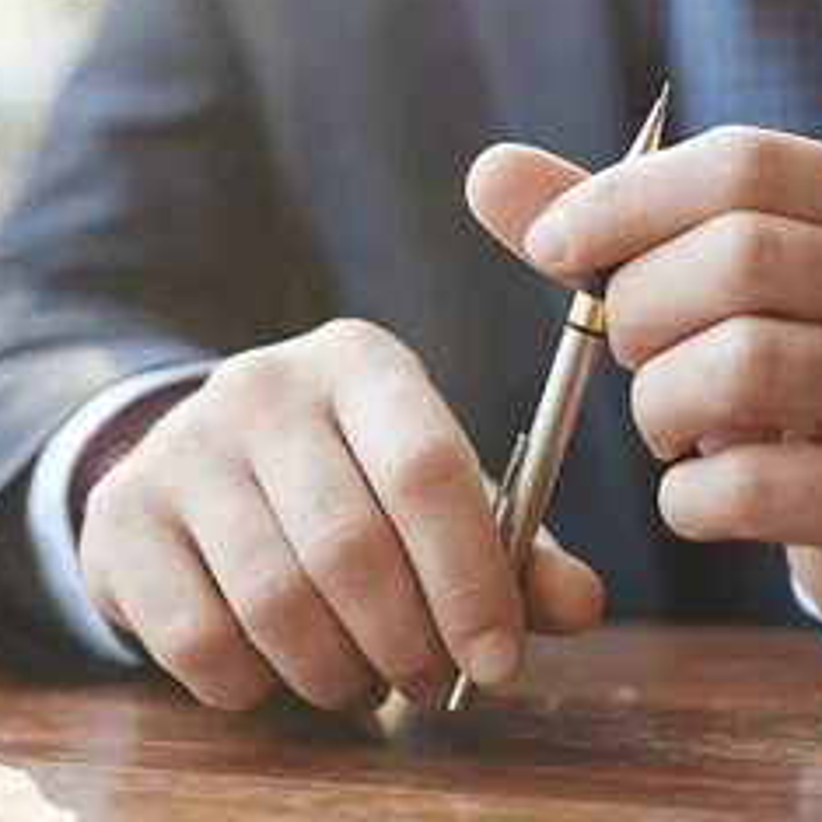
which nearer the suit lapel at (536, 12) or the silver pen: the silver pen
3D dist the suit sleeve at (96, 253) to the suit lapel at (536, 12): 6.5 inches
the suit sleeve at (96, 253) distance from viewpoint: 41.2 inches
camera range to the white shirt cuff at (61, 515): 33.7 inches
